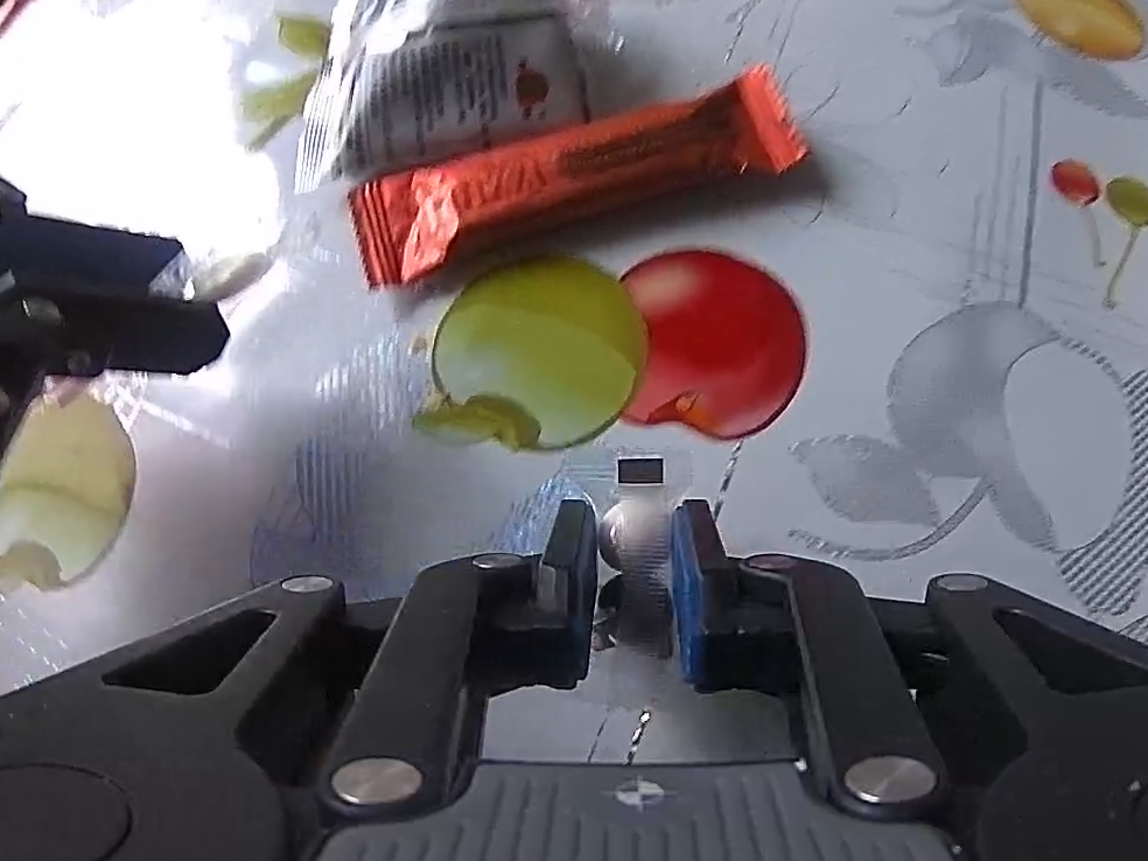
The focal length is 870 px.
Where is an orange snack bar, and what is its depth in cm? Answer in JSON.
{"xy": [421, 217], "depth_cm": 22.4}
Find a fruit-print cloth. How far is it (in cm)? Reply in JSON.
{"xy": [1096, 33], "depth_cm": 27.4}
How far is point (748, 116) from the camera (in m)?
0.24
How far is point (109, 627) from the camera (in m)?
0.17
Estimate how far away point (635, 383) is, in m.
0.21
